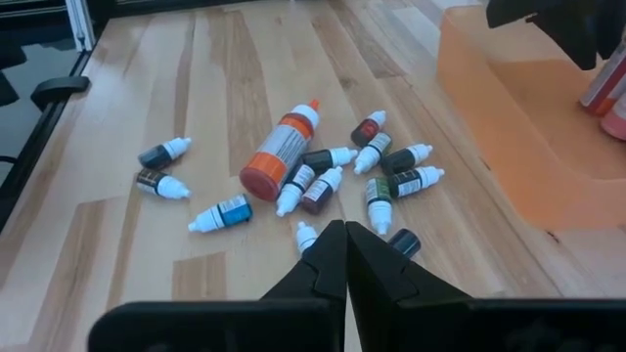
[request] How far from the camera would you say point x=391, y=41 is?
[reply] 43.7 cm
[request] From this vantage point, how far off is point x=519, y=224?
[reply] 24.3 cm
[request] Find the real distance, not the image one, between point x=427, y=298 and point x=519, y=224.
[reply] 23.2 cm
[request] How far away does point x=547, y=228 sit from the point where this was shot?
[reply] 24.0 cm
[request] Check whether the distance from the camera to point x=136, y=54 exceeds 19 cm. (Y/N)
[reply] Y
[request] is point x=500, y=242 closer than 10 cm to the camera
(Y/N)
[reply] N
